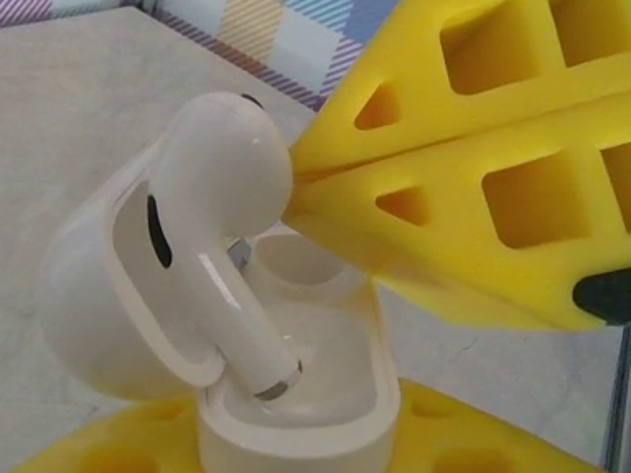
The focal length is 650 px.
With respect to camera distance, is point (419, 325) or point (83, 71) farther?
point (83, 71)

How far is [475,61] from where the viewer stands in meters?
0.082

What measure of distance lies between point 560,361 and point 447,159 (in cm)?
53.5

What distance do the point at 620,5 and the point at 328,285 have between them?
0.048 metres

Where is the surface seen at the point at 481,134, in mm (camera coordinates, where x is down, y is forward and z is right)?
(-12, 73, 19)

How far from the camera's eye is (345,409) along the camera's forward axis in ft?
0.213

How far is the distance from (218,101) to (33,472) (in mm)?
41

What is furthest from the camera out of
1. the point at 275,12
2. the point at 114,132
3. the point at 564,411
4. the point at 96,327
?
the point at 275,12

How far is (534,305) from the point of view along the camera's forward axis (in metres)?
0.072

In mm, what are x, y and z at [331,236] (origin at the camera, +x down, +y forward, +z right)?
(0, 81, 2)

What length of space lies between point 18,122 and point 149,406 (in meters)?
0.559

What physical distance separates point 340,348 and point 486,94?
33 mm

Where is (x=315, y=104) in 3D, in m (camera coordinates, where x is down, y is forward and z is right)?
(-0.180, 0.872, 0.000)

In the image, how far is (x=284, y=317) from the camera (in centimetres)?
7.7

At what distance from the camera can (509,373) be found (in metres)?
0.528

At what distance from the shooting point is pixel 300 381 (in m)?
0.068

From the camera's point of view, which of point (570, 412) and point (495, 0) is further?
point (570, 412)

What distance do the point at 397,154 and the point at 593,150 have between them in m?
0.021

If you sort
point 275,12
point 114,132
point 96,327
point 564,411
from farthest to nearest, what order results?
point 275,12, point 114,132, point 564,411, point 96,327

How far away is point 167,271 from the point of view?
6.5 cm

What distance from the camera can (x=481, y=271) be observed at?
0.238 ft

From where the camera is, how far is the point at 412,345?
51.3cm
